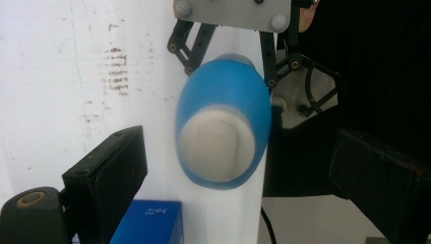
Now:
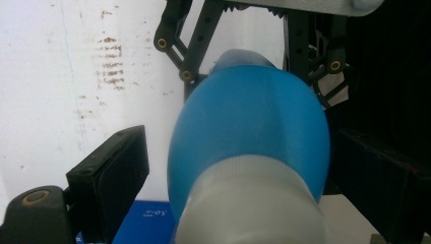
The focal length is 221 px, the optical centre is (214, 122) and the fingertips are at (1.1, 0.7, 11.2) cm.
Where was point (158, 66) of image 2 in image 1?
[160, 74]
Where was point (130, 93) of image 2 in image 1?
[134, 98]
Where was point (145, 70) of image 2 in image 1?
[148, 78]
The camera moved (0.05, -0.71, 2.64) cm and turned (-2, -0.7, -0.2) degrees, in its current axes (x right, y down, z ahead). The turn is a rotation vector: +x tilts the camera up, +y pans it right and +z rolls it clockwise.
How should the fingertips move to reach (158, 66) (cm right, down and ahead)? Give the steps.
Match in image 1: (160, 74)
Lens distortion: small
With the camera's turn undone = (160, 74) rotated by (2, 0.7, 0.2) degrees = (163, 66)
Parallax in x = 163 - 158 = 5 px, too small to triangulate
Depth ≈ 31.4 cm
Right of the camera ≈ -8.1 cm
Down from the camera ≈ -7.9 cm
Offset = (right, down, depth) - fingertips = (-8.1, -7.9, 31.4) - (1.1, 0.7, 11.2) = (-9.2, -8.6, 20.2) cm
If I closed now, would that point be between the fingertips? no
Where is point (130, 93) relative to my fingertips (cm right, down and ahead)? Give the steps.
Match in image 1: (134, 98)
Lens distortion: small
With the camera's turn undone = (134, 98) rotated by (2, 0.7, 0.2) degrees = (137, 90)
Parallax in x = 137 - 130 = 7 px, too small to triangulate
Depth ≈ 32.5 cm
Right of the camera = (x - centre x) × depth / focal length = (130 - 214) × 32.5 / 221 = -12.4 cm
Down from the camera = (y - centre y) × depth / focal length = (93 - 122) × 32.5 / 221 = -4.3 cm
Offset = (right, down, depth) - fingertips = (-12.4, -4.3, 32.5) - (1.1, 0.7, 11.2) = (-13.5, -5.0, 21.3) cm
If I closed now, would that point be between the fingertips? no
